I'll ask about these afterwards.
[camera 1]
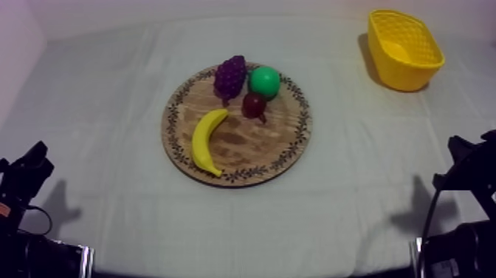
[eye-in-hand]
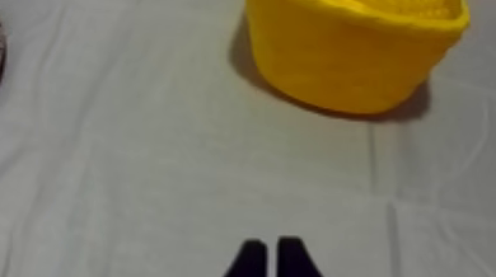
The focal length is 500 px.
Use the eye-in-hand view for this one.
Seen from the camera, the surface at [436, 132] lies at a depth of 41.2 cm.
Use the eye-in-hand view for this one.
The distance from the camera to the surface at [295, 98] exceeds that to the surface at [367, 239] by 7.9 cm.
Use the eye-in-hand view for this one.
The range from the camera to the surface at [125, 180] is 32.5 cm.
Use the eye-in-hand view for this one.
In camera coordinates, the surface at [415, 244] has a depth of 32.4 cm.
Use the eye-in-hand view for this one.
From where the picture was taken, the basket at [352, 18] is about 31.9 cm away.
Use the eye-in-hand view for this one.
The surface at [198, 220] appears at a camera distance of 31.1 cm.
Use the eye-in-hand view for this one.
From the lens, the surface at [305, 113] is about 39.9 cm away.
